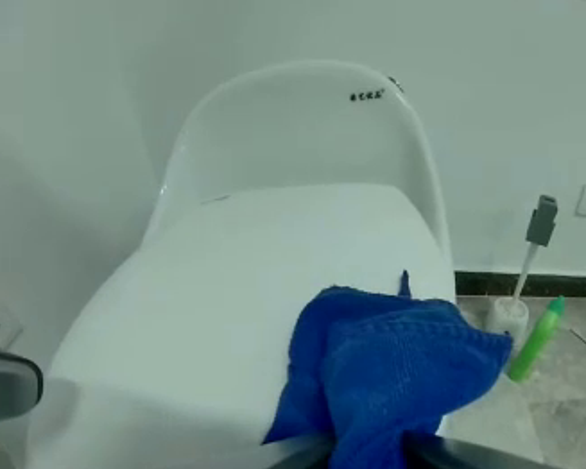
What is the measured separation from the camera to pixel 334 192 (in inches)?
13.67

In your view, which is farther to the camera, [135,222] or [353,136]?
[135,222]

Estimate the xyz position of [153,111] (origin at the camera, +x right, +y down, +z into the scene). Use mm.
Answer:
(-409, -358, 780)

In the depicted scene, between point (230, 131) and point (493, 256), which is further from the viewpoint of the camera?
point (493, 256)

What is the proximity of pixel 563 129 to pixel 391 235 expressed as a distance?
0.632 meters

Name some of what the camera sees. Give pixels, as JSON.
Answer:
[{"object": "lid", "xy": [242, 292]}, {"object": "cloth", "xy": [387, 353]}]

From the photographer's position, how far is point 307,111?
0.399 metres

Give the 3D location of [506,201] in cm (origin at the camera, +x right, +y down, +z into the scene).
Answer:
(54.7, -11.7, 57.9)

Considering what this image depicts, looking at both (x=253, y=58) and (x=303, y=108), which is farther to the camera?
(x=253, y=58)

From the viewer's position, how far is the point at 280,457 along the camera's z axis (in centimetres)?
6.8

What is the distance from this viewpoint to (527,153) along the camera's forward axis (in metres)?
0.508

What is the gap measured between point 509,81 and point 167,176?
2.305 feet

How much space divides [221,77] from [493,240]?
2.785 ft

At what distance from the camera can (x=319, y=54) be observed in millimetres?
587

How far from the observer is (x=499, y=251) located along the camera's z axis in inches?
25.34

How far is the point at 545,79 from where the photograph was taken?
42.2 cm

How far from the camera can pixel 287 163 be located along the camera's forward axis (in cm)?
41.8

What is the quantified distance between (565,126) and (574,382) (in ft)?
2.174
